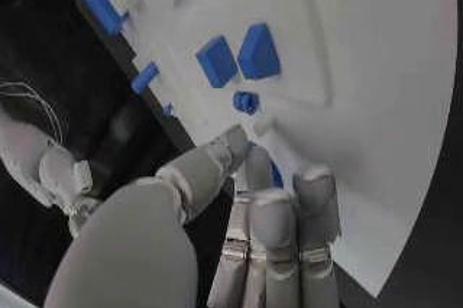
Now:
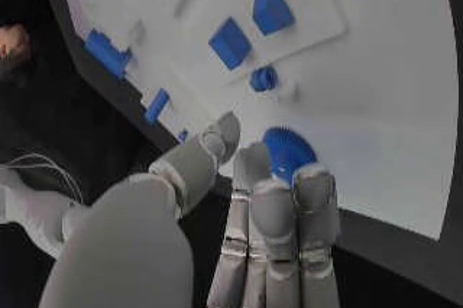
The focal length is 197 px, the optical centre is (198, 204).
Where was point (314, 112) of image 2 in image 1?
[287, 148]
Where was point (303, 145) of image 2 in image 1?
[271, 169]
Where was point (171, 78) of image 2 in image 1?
[163, 56]
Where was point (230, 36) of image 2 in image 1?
[219, 57]
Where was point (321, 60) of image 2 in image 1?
[302, 112]
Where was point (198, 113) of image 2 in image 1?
[185, 98]
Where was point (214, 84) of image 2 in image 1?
[202, 80]
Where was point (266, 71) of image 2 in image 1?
[250, 97]
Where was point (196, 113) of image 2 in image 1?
[182, 96]
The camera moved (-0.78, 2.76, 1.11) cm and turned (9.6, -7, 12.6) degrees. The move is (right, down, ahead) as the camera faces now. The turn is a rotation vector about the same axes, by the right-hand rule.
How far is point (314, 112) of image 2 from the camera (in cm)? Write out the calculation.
Same point in image 1: (287, 148)
Lens distortion: too large to triangulate
Estimated depth ~ 12.5 cm
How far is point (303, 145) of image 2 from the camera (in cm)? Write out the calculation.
Same point in image 1: (271, 169)
Lens distortion: too large to triangulate
Estimated depth ~ 15.4 cm
